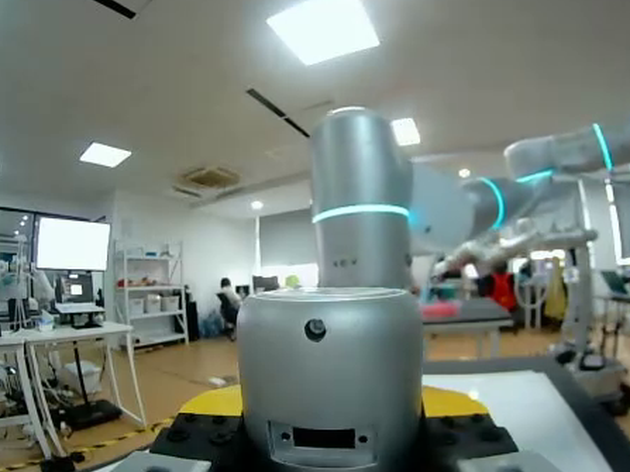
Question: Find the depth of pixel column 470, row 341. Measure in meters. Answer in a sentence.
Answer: Looking through the camera, pixel column 470, row 341 is about 3.141 m away.

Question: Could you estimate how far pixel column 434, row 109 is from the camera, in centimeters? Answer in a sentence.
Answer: The range from the camera to pixel column 434, row 109 is 269.5 cm.

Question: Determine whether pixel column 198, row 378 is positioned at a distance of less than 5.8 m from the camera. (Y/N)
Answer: Y

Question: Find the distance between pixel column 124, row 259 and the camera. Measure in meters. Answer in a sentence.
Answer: The estimated depth of pixel column 124, row 259 from the camera is 3.759 m.

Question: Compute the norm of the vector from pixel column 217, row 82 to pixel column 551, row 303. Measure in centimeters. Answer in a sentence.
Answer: The estimated distance from pixel column 551, row 303 to pixel column 217, row 82 is 469.5 cm.

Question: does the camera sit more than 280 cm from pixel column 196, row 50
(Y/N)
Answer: N

